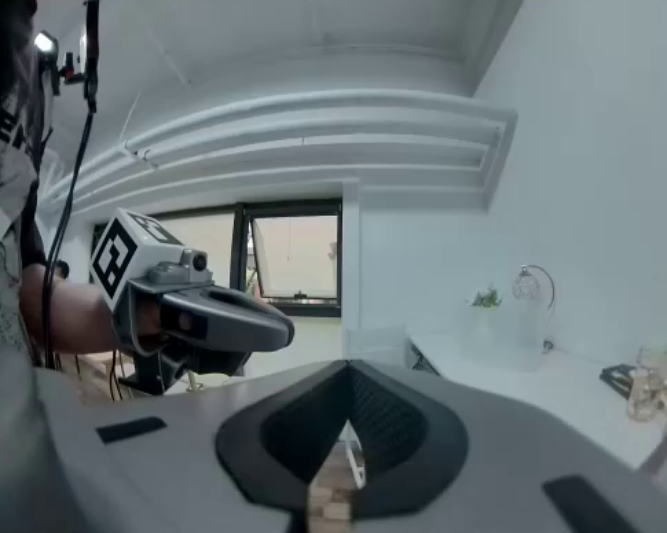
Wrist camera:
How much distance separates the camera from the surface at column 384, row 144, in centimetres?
126.0 centimetres
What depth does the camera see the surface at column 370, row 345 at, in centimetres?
116.8 centimetres
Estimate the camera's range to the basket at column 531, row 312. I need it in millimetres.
765 millimetres
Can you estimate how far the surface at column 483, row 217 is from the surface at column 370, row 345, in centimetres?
117.9 centimetres
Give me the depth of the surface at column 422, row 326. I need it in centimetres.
124.9 centimetres
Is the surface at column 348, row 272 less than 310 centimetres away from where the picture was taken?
yes
